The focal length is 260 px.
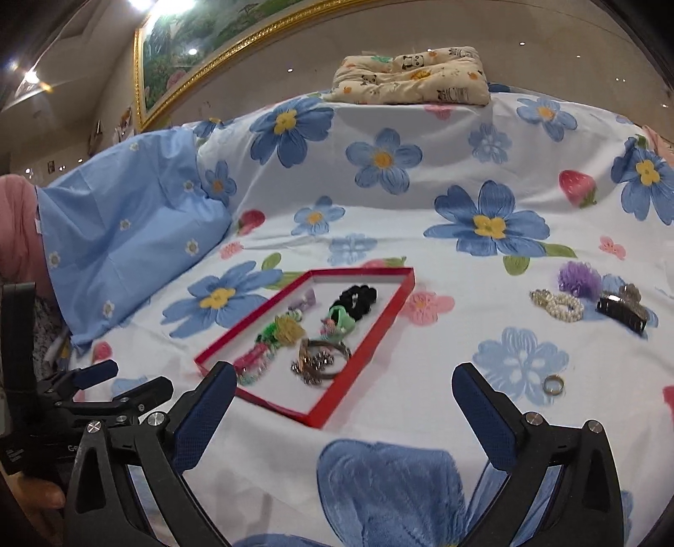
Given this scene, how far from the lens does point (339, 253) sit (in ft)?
1.874

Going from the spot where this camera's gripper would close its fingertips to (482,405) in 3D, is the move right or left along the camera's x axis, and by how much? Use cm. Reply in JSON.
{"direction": "right", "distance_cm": 5.0}

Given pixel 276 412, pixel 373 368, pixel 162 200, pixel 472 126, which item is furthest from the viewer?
pixel 162 200

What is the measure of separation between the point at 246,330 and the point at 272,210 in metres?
0.469

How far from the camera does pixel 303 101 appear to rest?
0.597 m

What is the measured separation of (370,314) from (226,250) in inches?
20.72

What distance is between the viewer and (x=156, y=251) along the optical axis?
0.594m

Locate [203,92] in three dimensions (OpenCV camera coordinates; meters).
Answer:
(-0.690, -0.970, 0.866)

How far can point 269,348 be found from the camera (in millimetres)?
335

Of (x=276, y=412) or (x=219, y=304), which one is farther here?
(x=219, y=304)

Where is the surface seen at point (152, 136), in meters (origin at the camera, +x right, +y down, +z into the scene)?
(-0.761, -0.610, 0.689)

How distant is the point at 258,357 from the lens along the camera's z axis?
1.030ft

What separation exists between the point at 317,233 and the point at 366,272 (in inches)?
9.27

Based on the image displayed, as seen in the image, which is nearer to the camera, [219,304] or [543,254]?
[543,254]

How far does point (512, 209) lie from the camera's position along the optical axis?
0.493m

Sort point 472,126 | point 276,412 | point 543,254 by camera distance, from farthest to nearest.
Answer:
point 472,126 → point 543,254 → point 276,412

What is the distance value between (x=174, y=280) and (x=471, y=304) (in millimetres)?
721

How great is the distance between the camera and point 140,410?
0.115 m

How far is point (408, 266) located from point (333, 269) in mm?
139

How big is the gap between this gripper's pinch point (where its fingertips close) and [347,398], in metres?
0.123

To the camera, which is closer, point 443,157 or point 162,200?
point 443,157

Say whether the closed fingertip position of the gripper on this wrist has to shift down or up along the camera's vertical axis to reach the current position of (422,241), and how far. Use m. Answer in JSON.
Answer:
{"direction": "up", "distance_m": 0.132}

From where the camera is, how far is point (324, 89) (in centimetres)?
70.1

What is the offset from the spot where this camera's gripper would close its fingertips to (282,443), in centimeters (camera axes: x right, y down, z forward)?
(-4.7, 8.2, 4.1)

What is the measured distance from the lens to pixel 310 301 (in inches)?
16.72

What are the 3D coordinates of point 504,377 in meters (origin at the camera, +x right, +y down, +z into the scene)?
(0.158, 0.087, 0.208)

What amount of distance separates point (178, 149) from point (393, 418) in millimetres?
1085
